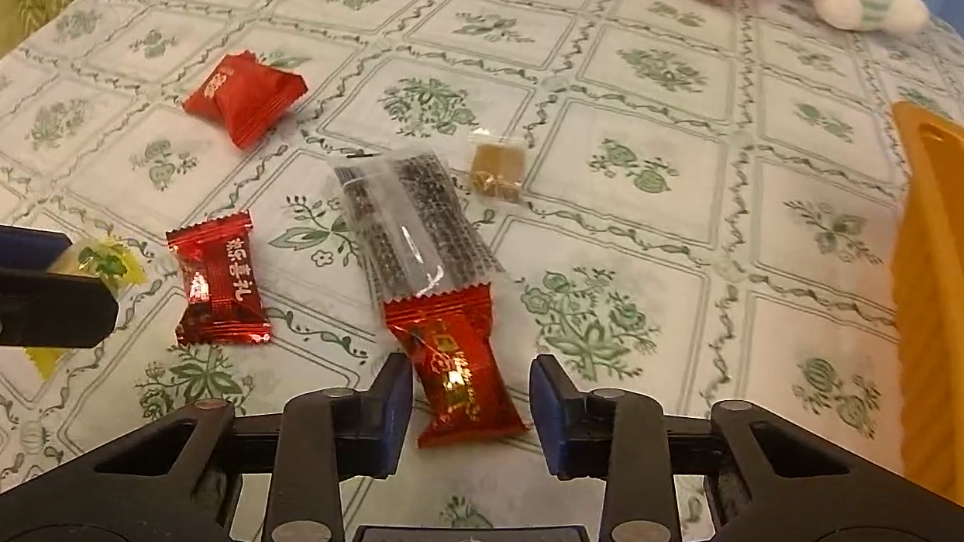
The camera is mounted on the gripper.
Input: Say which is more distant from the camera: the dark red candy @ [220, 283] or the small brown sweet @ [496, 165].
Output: the small brown sweet
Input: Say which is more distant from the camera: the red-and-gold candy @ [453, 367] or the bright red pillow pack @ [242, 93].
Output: the bright red pillow pack
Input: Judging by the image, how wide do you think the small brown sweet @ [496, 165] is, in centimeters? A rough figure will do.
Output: 2 centimeters
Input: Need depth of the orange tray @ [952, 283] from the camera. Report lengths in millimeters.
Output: 127 millimeters
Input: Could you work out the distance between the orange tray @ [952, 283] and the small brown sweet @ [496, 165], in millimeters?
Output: 175 millimeters
